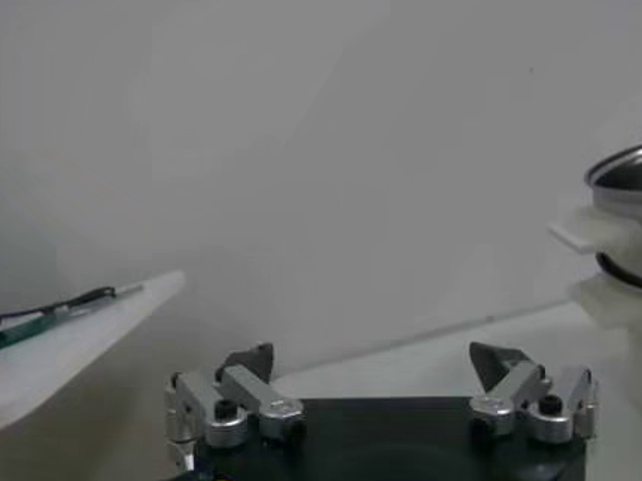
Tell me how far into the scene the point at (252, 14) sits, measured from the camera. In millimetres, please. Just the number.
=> 651
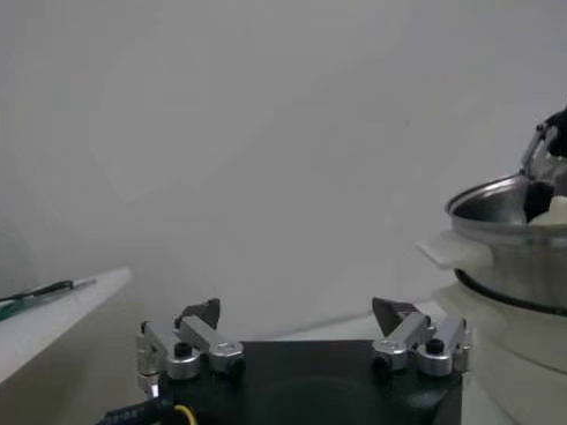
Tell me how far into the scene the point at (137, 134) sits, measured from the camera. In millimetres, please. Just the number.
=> 664
